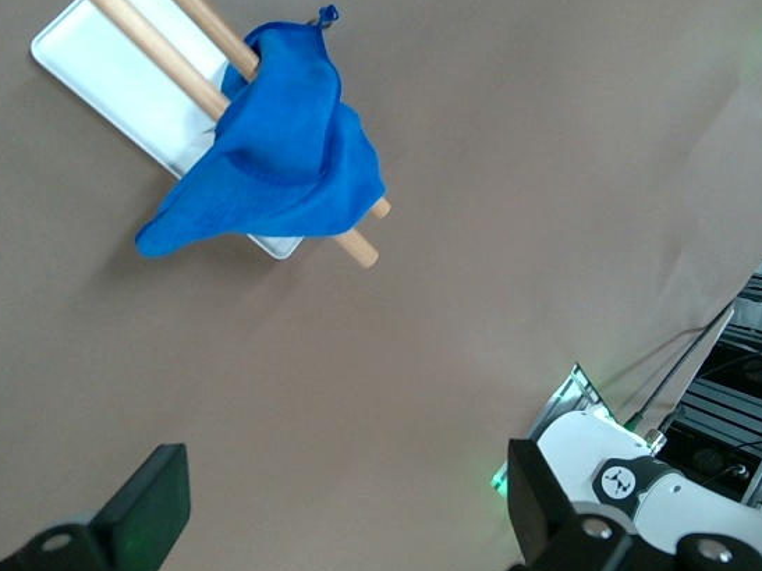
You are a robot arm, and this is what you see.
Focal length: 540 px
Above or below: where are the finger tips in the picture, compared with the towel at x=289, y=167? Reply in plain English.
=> In the picture, the finger tips are below the towel at x=289, y=167.
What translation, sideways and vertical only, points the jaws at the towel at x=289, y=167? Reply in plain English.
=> Needs 47 mm left and 95 mm up to point at the towel.
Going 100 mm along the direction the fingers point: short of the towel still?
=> Yes
